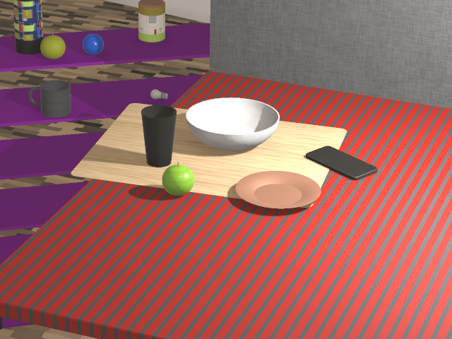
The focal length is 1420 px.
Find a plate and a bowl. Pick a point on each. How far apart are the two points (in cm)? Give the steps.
Plate: at (277, 189), depth ≈ 278.3 cm
Bowl: at (232, 121), depth ≈ 304.9 cm
Difference across the image ≈ 16.6 cm
Depth difference = 304.9 - 278.3 = 26.6 cm
Distance = √(difference across the image² + depth difference²) = √(16.6² + 26.6²) = 31.4 cm
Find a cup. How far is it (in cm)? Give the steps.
Pixel: (159, 134)
Edges: (158, 104), (158, 167)
Size in the image = 167 - 104 = 63 px
Physical size ≈ 12.6 cm
Depth = focal length × physical size / size in the image = 1420 × 12.6 / 63 = 284.0 cm
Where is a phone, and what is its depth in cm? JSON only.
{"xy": [341, 162], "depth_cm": 289.1}
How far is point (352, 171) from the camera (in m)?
2.856
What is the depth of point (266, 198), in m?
2.748
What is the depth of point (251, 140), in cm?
289.7
